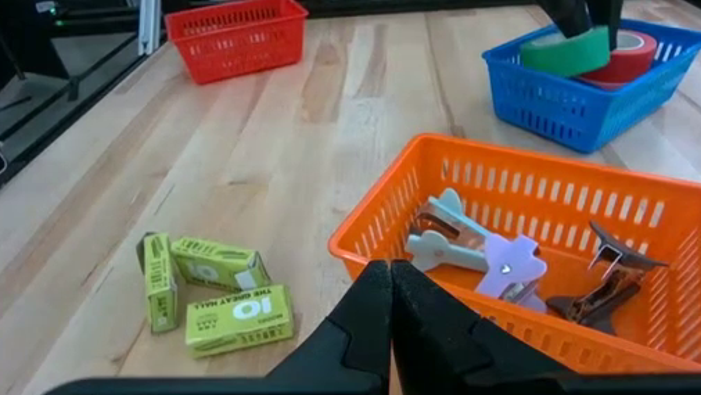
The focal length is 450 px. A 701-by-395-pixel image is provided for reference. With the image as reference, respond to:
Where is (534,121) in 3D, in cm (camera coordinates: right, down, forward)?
(14.8, -6.1, 36.2)

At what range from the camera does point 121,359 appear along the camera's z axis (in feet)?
0.763

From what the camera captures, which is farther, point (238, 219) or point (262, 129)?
point (262, 129)

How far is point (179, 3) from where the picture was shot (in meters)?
0.680

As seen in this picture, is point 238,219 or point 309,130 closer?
point 238,219

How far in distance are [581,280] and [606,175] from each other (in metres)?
0.059

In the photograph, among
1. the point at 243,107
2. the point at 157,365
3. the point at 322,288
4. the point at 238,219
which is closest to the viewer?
the point at 157,365

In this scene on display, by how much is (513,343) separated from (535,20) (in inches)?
24.79

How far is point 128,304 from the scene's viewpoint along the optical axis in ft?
0.862

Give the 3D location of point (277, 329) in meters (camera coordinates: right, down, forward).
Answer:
(-0.037, 0.067, 0.227)

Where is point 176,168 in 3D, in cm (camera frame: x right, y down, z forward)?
(-14.5, -2.4, 37.9)

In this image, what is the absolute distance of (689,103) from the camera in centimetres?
38.9

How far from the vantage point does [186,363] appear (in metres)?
0.227

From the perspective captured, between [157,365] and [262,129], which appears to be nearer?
[157,365]

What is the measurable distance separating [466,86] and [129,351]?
0.370 m

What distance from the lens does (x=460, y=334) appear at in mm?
70

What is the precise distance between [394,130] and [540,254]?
0.179 m

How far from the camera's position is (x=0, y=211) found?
0.350 metres

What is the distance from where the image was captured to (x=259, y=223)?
310 millimetres

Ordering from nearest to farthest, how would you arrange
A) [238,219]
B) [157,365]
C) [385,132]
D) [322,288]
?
[157,365], [322,288], [238,219], [385,132]

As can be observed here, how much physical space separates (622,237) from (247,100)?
36.7cm

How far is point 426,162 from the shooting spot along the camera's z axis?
27.2 cm

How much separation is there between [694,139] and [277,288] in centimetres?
33.6
